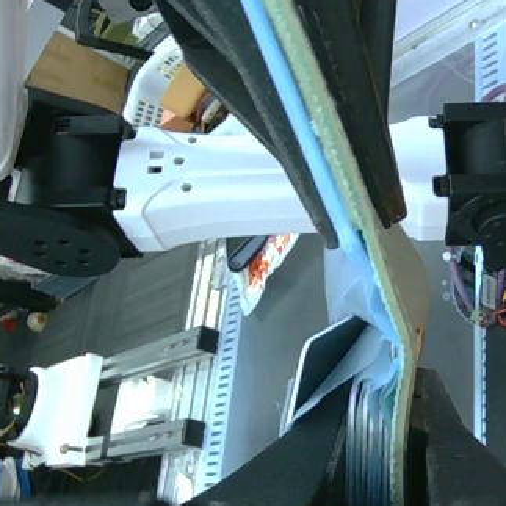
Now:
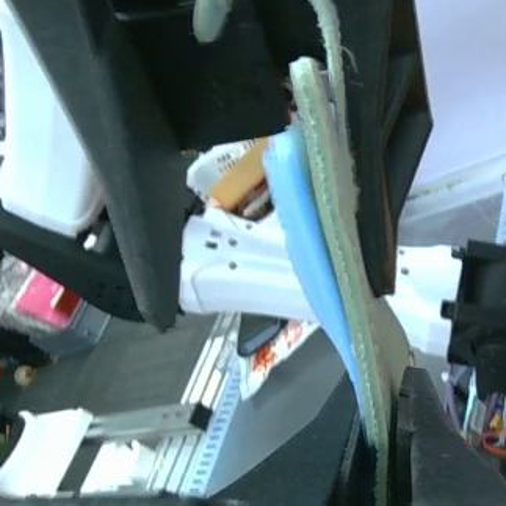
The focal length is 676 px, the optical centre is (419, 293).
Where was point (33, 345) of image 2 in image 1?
[37, 290]
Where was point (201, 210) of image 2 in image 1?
[132, 133]
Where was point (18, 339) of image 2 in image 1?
[19, 287]
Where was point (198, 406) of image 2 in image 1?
[203, 330]
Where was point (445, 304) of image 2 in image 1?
[437, 181]
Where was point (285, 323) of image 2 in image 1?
[269, 235]
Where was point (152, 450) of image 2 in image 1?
[169, 381]
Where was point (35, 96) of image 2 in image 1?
out of view
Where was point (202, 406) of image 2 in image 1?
[208, 329]
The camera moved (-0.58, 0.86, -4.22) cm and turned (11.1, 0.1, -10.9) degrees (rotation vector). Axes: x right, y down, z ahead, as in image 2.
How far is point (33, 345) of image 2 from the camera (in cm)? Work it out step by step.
Same point in image 1: (37, 290)
Lens distortion: small
Corrected for the turn = (37, 290) rotated by (-11.1, -0.1, 10.9) degrees = (28, 348)
Parallax in x = 28 - 33 = -5 px, too small to triangulate
Estimated depth ≈ 356.2 cm
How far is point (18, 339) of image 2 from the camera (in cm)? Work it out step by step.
Same point in image 1: (19, 287)
Lens distortion: small
Corrected for the turn = (19, 287) rotated by (-11.1, -0.1, 10.9) degrees = (11, 342)
Parallax in x = 11 - 18 = -7 px, too small to triangulate
Estimated depth ≈ 363.0 cm
